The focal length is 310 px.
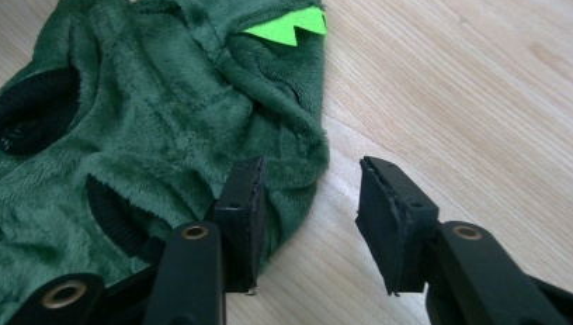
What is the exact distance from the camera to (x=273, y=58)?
0.480 ft

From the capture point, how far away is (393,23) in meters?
0.16

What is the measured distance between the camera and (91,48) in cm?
15.3

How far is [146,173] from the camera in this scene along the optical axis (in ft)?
0.36

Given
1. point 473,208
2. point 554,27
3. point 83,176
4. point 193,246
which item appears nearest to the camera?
point 193,246

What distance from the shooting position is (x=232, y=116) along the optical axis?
138 mm

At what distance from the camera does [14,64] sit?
17.6 centimetres

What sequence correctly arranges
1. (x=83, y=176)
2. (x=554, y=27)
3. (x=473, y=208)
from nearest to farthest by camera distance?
(x=83, y=176) < (x=473, y=208) < (x=554, y=27)

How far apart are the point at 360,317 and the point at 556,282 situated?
0.08 meters

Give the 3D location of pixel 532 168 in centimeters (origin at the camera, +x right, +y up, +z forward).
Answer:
(11.3, -0.3, 13.8)

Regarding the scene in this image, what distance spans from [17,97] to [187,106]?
0.238 ft

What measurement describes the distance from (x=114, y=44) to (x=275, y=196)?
119 mm

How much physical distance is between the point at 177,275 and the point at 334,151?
10.4cm

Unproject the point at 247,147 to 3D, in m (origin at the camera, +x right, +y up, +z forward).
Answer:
(-0.017, 0.007, 0.134)

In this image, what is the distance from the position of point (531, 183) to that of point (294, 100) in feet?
0.37

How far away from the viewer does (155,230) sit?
11.6cm

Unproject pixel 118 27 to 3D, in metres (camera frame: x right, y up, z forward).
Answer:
(-0.086, 0.070, 0.156)

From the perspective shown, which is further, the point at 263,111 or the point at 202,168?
the point at 263,111

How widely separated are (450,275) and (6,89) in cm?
18.7

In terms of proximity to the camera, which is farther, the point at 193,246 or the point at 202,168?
the point at 202,168

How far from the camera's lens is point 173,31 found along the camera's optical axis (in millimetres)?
161

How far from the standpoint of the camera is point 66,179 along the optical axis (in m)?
0.13

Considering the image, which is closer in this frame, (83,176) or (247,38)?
(83,176)
